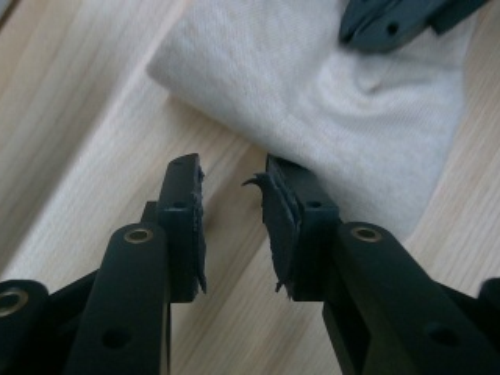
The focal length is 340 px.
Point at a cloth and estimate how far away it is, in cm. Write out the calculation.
Position in the image: (353, 113)
Opposite edges: (166, 37), (452, 135)
Apparent span = √((452 − 166)² + (135 − 37)²) = 302 px
Physical span ≈ 8.2 cm
Distance = focal length × physical span ÷ apparent span = 340 × 8.2 ÷ 302 = 9.2 cm
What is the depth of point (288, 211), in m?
0.077
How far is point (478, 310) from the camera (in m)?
0.062
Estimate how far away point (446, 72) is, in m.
0.098
